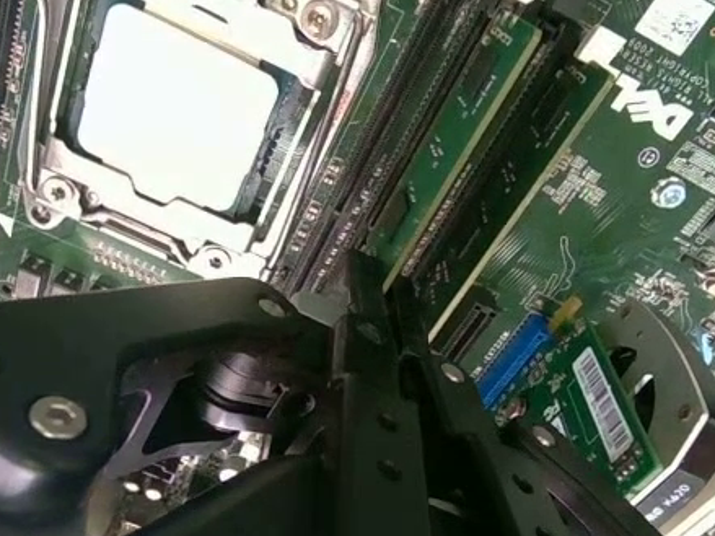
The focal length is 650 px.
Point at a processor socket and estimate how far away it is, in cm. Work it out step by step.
Location: (210, 64)
Opposite edges: (32, 94), (340, 116)
Span in pixels = √((340 − 32)² + (116 − 94)²) = 309 px
True span ≈ 7.8 cm
Distance = focal length × true span ÷ span in pixels = 650 × 7.8 ÷ 309 = 16.4 cm
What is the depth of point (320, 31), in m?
0.147
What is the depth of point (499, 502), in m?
0.090
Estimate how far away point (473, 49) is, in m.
0.148
